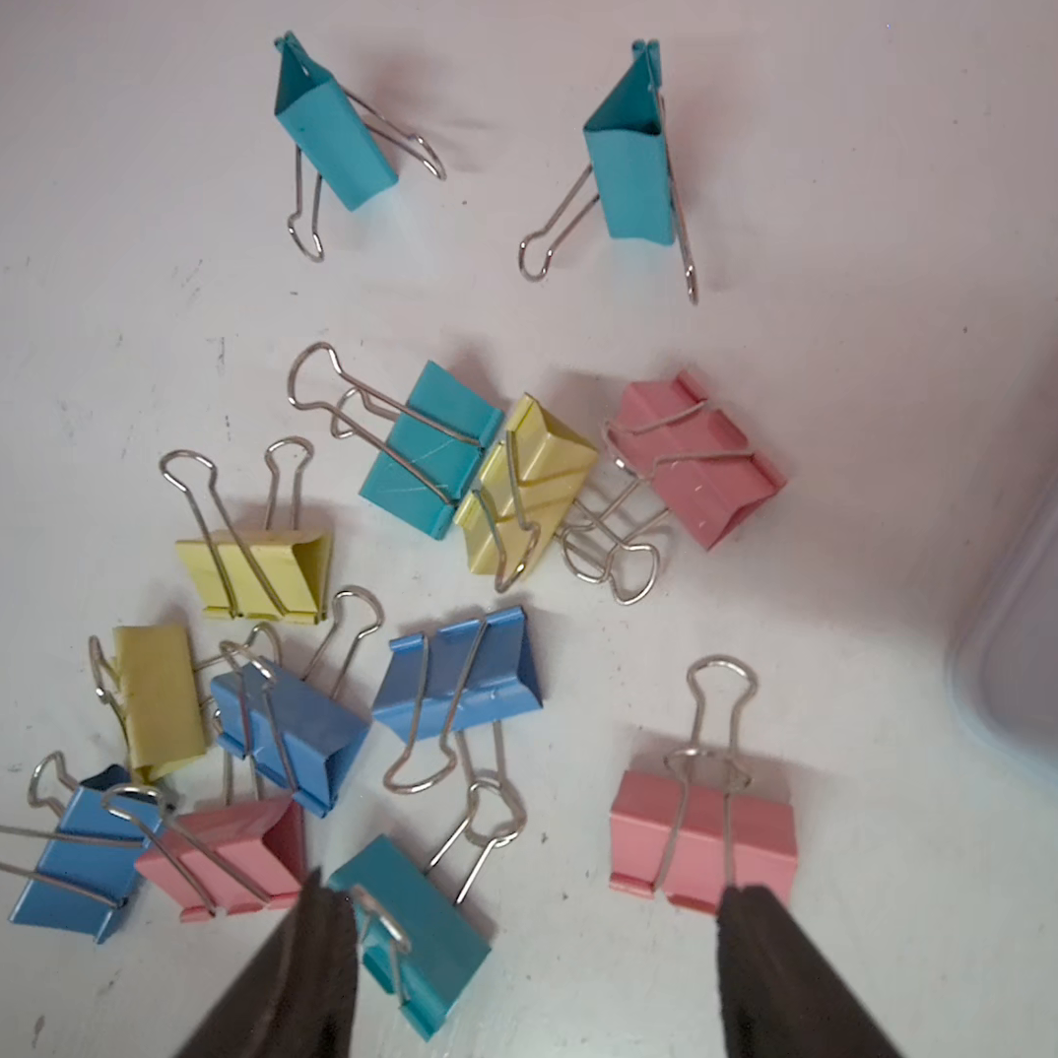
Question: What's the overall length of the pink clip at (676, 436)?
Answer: around 54 mm

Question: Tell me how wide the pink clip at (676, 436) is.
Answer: around 31 mm

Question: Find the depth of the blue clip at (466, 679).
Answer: around 215 mm

